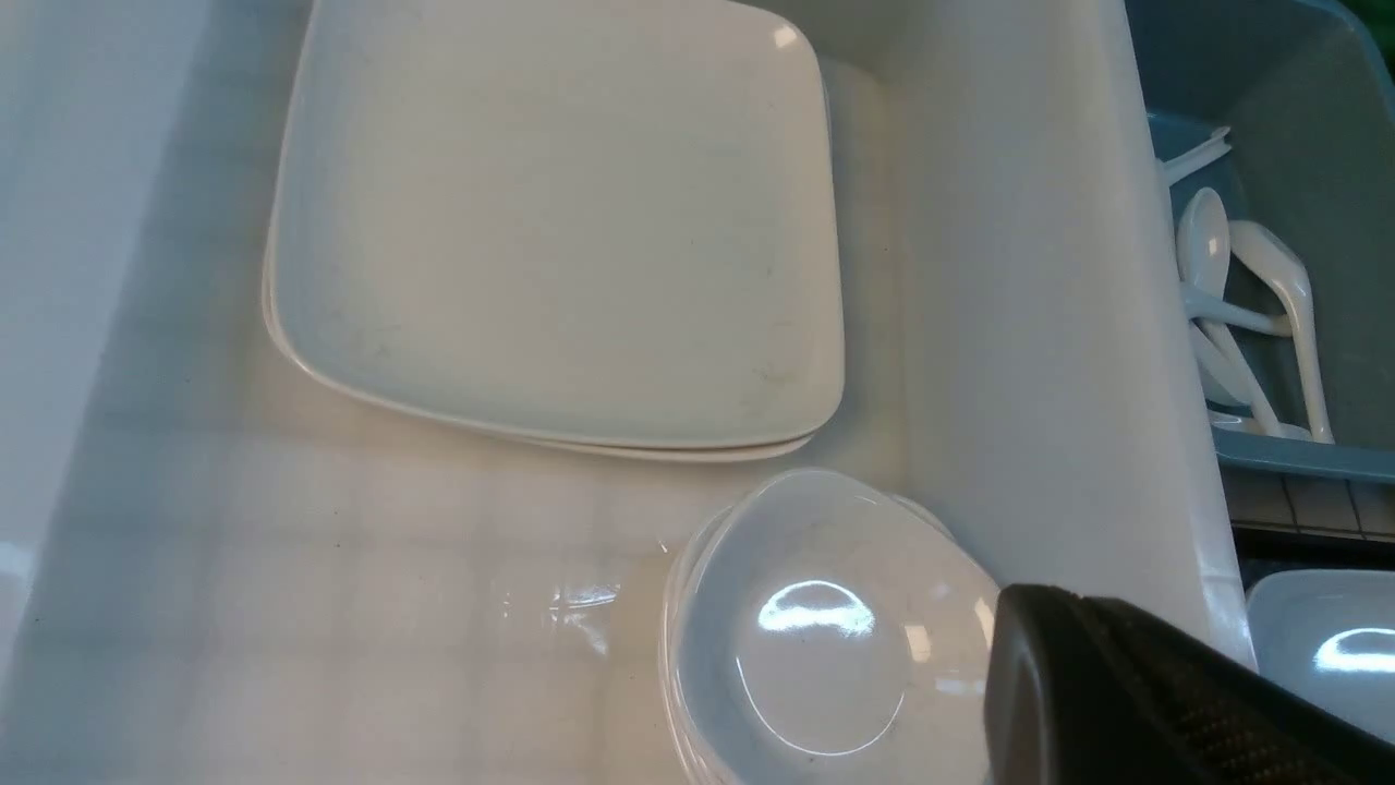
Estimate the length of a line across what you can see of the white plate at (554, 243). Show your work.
Physical span ≈ 24.3 cm
Edge pixels: (276, 224), (834, 224)
Span in pixels = 834 - 276 = 558 px
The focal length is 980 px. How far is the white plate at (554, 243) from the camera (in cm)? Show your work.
Depth = focal length · physical span / span in pixels = 980 · 24.3 / 558 = 42.7 cm
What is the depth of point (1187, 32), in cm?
58.1
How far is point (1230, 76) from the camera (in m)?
0.60
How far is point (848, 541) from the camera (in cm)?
38.0
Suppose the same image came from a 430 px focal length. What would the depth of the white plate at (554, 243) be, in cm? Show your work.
Depth = focal length · physical span / span in pixels = 430 · 24.3 / 558 = 18.7 cm
